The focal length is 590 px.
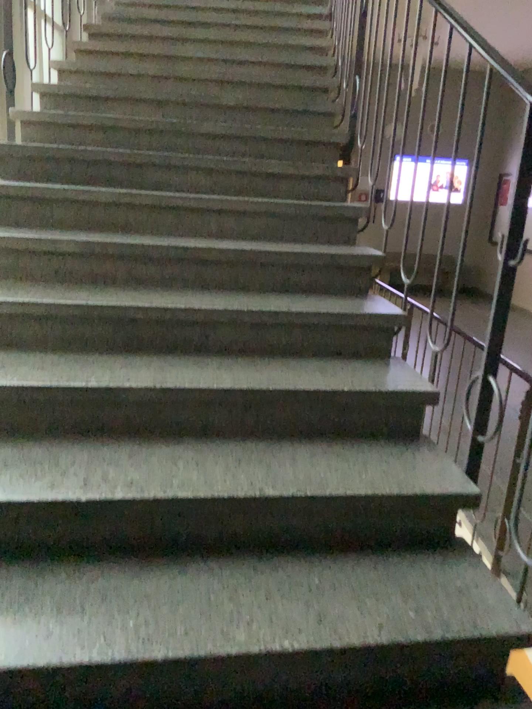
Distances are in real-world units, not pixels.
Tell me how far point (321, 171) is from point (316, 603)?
6.67 ft

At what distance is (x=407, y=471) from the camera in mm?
1553

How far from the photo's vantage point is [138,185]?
246 centimetres

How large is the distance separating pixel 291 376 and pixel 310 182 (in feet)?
4.17

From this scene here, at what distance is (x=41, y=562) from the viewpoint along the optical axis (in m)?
1.34

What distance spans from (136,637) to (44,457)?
0.54 metres

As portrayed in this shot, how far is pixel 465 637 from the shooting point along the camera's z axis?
47.6 inches

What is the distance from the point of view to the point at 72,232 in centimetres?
218

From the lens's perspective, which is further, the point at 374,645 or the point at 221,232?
the point at 221,232

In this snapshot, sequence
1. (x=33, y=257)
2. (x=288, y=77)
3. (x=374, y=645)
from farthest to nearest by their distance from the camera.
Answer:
1. (x=288, y=77)
2. (x=33, y=257)
3. (x=374, y=645)

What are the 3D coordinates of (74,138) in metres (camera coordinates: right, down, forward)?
(-0.90, -0.99, 2.79)

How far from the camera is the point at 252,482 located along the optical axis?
1.43 metres

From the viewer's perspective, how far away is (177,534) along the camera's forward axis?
4.61 ft

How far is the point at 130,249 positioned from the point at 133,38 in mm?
2373

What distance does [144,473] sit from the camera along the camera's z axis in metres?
1.43

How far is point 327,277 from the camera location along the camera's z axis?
2.23 meters

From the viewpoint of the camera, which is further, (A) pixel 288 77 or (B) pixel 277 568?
(A) pixel 288 77

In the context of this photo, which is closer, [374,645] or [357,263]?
[374,645]

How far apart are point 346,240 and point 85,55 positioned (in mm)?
2375

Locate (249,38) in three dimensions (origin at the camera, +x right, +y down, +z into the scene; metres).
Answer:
(-0.10, -2.00, 3.81)

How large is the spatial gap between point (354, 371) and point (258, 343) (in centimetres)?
33

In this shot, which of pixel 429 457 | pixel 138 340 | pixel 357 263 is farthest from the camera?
pixel 357 263

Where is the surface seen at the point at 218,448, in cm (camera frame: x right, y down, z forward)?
(-13, 28, 162)
